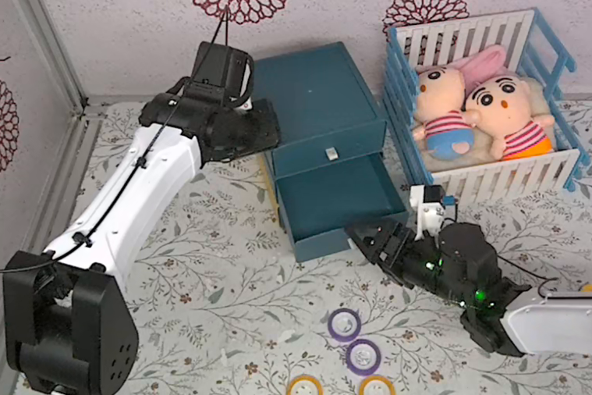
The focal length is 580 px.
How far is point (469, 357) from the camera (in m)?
0.890
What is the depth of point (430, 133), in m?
1.051
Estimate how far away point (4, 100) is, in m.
1.024
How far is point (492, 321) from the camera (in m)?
0.683
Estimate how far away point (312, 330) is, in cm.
91.6
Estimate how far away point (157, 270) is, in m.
0.985
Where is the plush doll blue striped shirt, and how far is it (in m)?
(451, 137), 1.038 m
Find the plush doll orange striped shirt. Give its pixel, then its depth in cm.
(501, 107), 102.0 cm
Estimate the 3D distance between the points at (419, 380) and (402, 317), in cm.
10.1
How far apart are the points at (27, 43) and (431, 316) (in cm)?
89.7
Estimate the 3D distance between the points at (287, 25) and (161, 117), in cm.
59.1
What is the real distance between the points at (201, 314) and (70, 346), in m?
0.475
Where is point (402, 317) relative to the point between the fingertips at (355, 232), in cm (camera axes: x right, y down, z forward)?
7.8, 14.3, 5.4
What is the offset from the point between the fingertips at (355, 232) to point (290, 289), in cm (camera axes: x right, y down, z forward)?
-10.3, 10.7, 8.9
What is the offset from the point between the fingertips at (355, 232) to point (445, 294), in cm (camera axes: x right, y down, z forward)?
11.2, 6.6, -11.6
